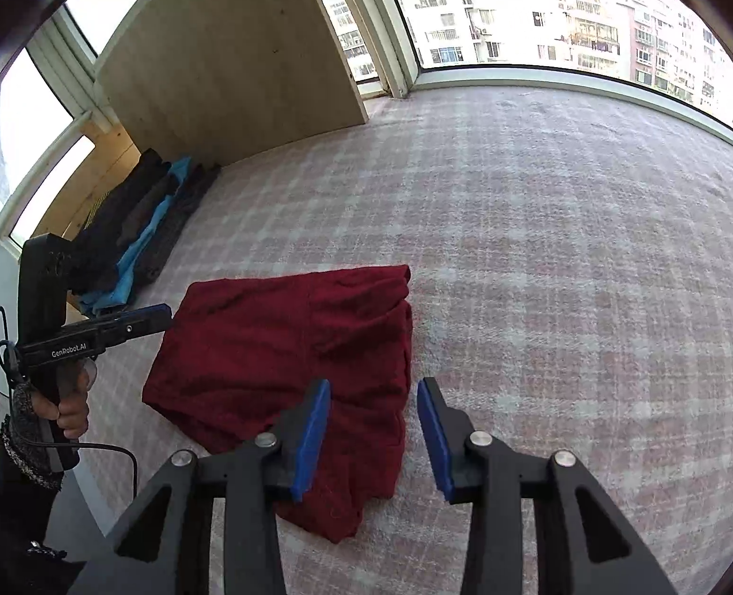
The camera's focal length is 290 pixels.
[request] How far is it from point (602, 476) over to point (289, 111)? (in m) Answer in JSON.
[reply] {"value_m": 0.500}
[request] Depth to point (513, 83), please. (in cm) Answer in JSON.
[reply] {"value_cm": 29.5}
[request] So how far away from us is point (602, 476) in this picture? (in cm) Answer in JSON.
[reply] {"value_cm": 9.9}
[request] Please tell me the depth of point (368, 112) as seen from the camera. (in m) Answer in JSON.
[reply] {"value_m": 0.357}
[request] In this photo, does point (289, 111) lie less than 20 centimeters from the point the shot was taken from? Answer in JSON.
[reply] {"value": false}
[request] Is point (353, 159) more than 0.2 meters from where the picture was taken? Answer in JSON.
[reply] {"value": true}
